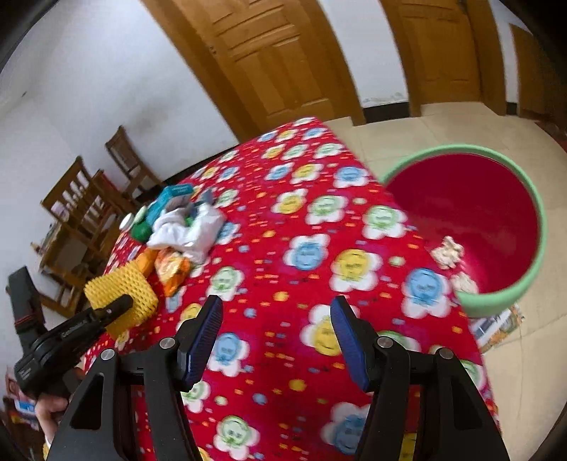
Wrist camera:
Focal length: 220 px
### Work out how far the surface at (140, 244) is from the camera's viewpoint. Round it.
about 15 in

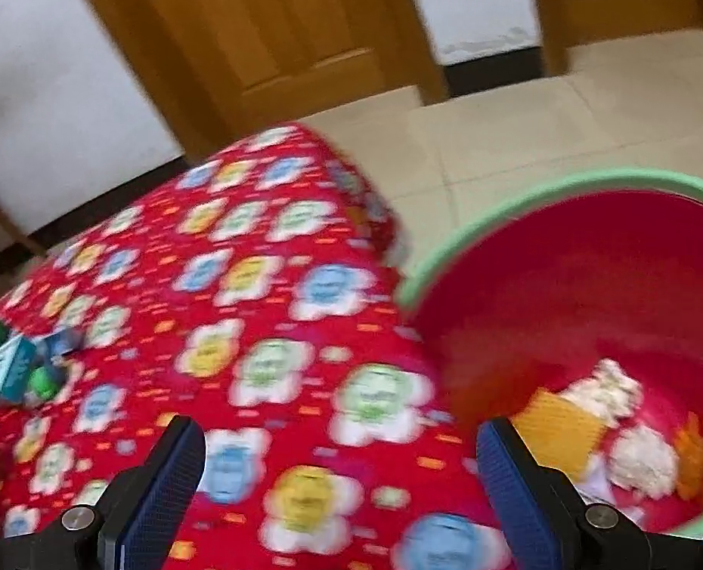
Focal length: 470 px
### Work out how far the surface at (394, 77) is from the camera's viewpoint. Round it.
about 63 in

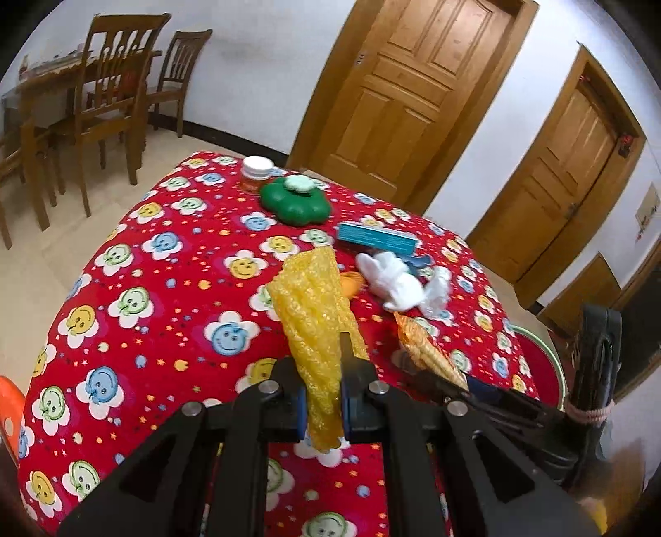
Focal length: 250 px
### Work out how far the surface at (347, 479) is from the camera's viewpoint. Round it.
about 5 in

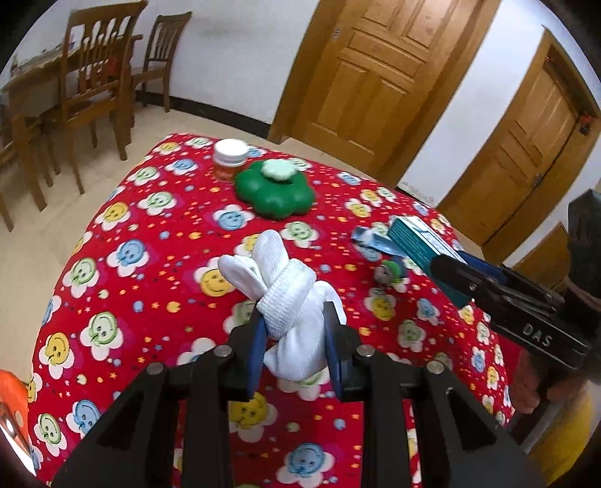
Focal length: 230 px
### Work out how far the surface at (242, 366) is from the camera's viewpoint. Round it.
about 3 in

